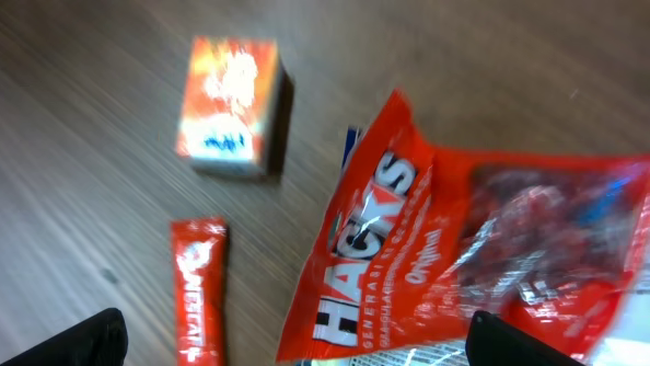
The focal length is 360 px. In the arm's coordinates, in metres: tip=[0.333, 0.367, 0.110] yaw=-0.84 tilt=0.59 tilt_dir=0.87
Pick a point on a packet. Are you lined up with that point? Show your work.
Packet: pixel (198, 235)
Where the gripper would land: (307, 303)
Error right in the picture ≈ -0.070 m
Error up in the picture ≈ 0.030 m
Picture right, in the arm's axes = (cos(yaw), sin(yaw)) = (cos(-0.84), sin(-0.84)) = (0.667, -0.745)
Picture up, in the arm's axes = (-sin(yaw), cos(yaw)) = (0.745, 0.667)
Move = error right × picture right + error up × picture up = -0.070 × (0.667, -0.745) + 0.030 × (0.745, 0.667) = (-0.024, 0.072) m
Target = tip + move = (0.333, 0.367) + (-0.024, 0.072) = (0.309, 0.439) m
Length of the move = √((-0.024)² + 0.072²) = 0.076 m
Lined up (within 0.02 m)? 0.076 ≥ 0.02, so no
